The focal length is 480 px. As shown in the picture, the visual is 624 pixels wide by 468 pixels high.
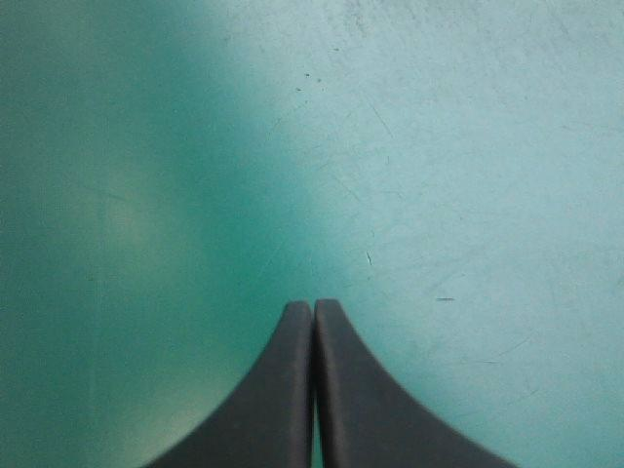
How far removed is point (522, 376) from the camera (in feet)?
0.874

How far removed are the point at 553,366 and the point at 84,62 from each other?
40.6 cm

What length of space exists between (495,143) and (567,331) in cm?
12.1

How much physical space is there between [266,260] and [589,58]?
25.2 centimetres

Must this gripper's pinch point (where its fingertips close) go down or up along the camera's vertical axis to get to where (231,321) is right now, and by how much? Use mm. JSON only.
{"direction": "down", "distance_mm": 40}

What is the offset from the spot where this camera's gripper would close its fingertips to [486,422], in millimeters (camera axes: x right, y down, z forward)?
(94, 83, 142)

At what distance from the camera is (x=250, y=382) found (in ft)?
0.268

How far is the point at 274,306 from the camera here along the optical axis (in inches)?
12.05

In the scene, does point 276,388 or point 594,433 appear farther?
point 594,433

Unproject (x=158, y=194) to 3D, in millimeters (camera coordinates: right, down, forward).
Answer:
(-108, -11, 350)

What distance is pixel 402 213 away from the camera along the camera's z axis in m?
0.311

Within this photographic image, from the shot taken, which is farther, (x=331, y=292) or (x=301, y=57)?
(x=301, y=57)

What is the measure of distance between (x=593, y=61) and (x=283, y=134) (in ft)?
0.694

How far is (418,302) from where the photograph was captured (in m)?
0.290

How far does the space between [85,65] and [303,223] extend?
9.37 inches

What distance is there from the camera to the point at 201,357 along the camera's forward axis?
0.304m

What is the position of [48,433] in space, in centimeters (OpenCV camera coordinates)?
(-16.3, 14.1, 30.6)

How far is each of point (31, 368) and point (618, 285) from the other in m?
0.366

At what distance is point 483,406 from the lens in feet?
0.870

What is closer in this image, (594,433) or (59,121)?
(594,433)

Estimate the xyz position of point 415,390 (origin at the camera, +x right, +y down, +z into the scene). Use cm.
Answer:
(6.1, 10.2, 27.4)

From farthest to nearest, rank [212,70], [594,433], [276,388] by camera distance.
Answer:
[212,70] → [594,433] → [276,388]

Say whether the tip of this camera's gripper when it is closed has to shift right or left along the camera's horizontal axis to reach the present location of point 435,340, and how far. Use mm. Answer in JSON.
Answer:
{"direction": "right", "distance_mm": 72}

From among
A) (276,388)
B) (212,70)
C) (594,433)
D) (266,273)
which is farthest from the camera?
(212,70)

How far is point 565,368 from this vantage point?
0.865 ft

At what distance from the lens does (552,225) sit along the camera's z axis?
0.290m

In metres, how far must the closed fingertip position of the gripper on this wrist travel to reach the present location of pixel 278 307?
0.189
